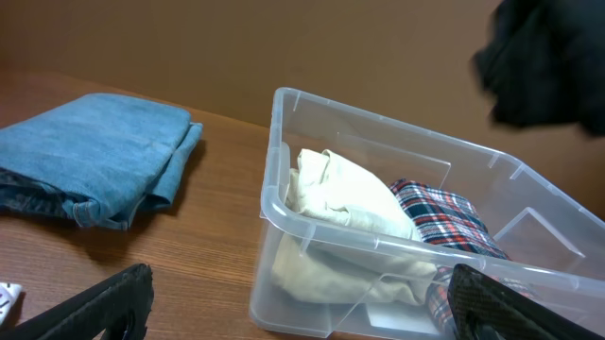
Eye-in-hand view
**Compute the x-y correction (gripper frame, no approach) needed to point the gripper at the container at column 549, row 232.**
right by 11.9 inches / down by 6.3 inches

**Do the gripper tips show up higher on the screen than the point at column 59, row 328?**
yes

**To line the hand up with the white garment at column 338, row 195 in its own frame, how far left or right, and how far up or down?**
right by 1.5 inches / down by 3.9 inches

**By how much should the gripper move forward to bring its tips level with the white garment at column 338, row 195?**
8.6 inches

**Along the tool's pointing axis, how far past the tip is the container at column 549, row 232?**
9.1 inches

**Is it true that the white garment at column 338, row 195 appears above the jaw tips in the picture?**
yes

